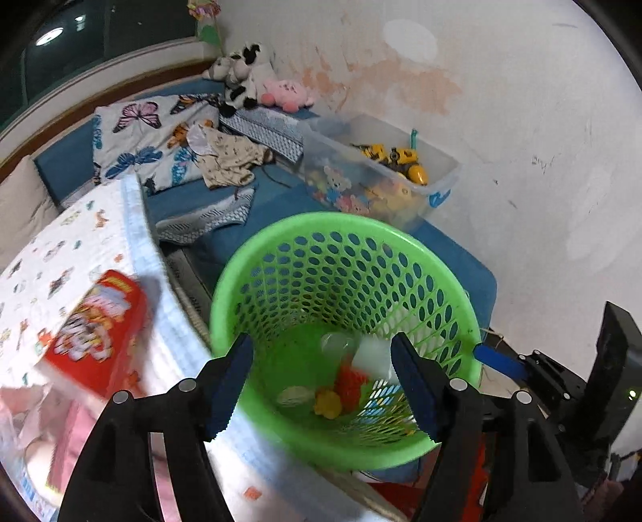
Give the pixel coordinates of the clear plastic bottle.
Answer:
[371,353]

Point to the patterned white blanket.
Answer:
(52, 249)

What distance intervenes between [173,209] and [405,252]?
76.3cm

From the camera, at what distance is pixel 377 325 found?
390mm

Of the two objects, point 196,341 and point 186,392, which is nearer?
point 186,392

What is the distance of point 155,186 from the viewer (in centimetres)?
74.1

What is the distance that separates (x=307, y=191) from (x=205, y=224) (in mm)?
349

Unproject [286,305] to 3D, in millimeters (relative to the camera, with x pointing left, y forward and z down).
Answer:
(50, 368, 48)

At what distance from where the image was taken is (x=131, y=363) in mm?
163

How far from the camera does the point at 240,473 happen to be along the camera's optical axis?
0.429 feet

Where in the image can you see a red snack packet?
(96, 325)

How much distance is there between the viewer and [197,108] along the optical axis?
795mm

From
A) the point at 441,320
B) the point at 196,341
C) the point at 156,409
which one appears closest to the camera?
the point at 156,409

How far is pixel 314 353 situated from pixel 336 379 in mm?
61

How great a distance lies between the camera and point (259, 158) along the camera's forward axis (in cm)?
85.9

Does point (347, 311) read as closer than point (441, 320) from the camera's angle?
No

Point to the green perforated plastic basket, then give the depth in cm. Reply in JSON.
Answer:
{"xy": [281, 257], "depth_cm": 28.4}

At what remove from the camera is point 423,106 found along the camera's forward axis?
0.595 metres

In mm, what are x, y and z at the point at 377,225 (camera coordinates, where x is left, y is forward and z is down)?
(-71, 297, -59)

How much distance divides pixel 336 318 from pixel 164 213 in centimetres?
68.4

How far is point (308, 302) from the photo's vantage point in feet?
1.306
